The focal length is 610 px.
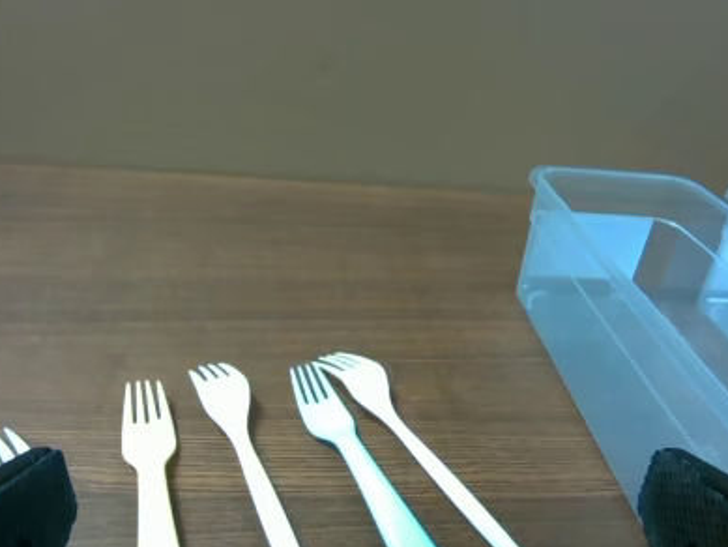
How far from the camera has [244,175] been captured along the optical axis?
0.62 m

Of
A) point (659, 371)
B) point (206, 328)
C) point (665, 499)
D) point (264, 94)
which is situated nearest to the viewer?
point (665, 499)

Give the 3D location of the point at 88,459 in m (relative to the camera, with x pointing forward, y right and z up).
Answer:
(0.300, -0.136, -0.092)

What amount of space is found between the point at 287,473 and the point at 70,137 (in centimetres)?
43.9

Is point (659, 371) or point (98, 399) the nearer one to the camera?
point (659, 371)

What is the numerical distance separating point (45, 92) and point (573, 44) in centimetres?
50.0

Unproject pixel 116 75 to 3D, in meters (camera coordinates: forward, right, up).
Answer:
(0.558, -0.229, 0.183)

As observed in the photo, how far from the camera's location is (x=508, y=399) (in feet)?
1.22

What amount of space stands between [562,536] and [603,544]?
0.02m

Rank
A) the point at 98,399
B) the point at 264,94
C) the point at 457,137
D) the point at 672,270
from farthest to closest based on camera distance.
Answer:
the point at 457,137
the point at 264,94
the point at 672,270
the point at 98,399

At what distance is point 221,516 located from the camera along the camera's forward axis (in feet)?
0.92

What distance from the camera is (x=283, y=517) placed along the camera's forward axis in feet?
0.92

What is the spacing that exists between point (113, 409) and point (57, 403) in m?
0.03

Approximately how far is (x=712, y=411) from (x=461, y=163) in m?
0.42

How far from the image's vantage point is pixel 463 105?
599 millimetres

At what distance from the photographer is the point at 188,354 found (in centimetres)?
37.5

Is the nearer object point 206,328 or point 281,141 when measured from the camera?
point 206,328

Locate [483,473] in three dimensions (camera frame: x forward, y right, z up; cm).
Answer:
(32.0, 6.3, -10.5)

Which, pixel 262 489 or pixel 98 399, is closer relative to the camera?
pixel 262 489

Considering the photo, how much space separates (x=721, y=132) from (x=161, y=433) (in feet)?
2.05

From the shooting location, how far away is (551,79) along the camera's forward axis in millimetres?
591

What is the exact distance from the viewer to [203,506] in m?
0.28

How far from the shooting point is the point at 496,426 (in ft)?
1.15
